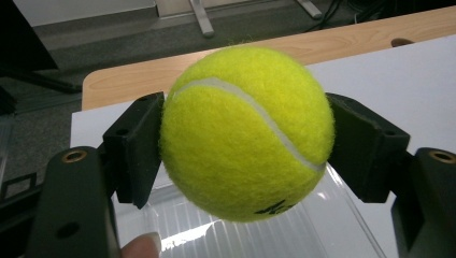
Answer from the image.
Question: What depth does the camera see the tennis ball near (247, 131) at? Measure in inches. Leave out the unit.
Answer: 3.0

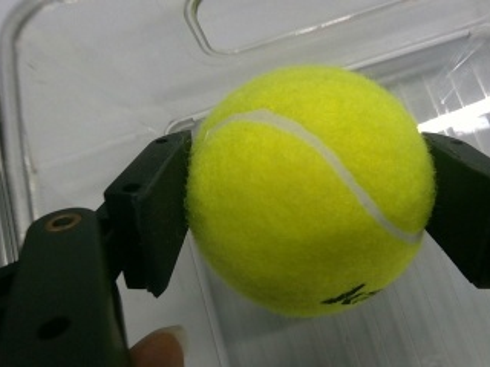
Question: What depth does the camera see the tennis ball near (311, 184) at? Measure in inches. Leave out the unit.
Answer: 3.0

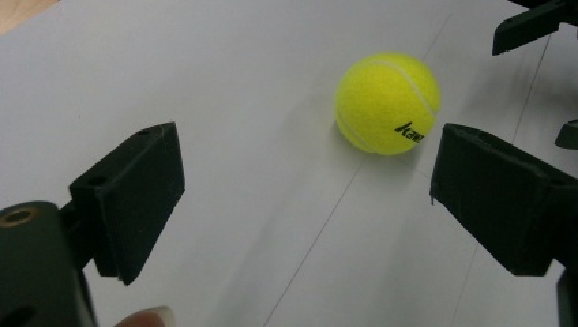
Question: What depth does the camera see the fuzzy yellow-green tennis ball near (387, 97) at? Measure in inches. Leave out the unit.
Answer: 6.5

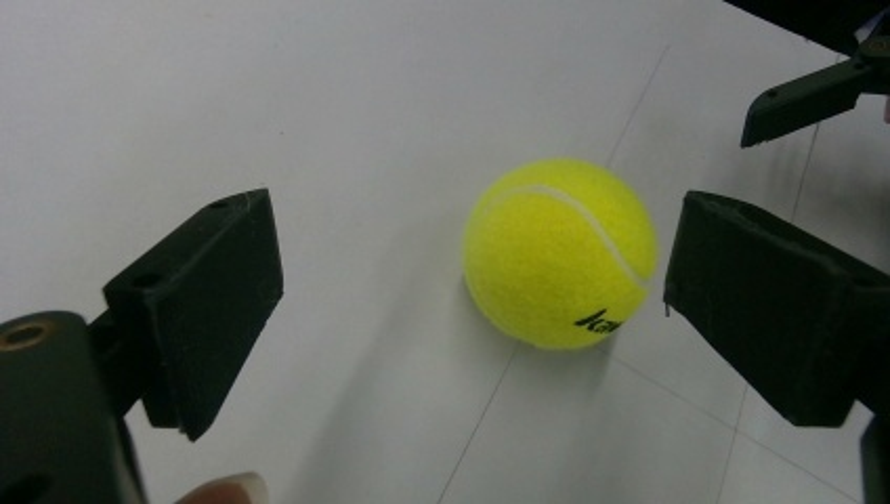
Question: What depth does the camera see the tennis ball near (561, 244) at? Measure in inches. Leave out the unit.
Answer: 5.2

